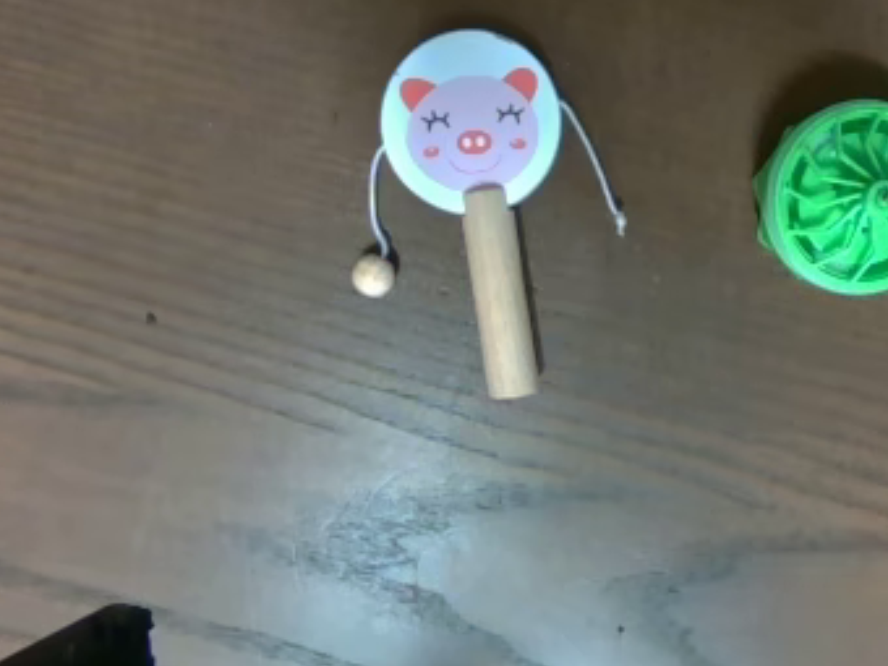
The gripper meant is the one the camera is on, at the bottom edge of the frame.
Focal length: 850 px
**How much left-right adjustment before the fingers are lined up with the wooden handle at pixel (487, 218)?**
The lateral move that lines the hand up with the wooden handle at pixel (487, 218) is 0.7 inches left.

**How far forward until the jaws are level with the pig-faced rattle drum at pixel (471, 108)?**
The fingertips would draw level with the pig-faced rattle drum at pixel (471, 108) after a forward move of 6.6 inches.

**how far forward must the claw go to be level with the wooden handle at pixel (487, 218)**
Along where the gripper points, the separation between its tips and the wooden handle at pixel (487, 218) is 6.2 inches.

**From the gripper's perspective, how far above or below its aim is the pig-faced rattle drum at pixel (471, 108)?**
The up/down offset of the pig-faced rattle drum at pixel (471, 108) from the tool axis, in the gripper frame, is 1.2 inches up.

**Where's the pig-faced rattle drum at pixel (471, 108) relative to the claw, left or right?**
The lateral correction needed for the pig-faced rattle drum at pixel (471, 108) is to the left.

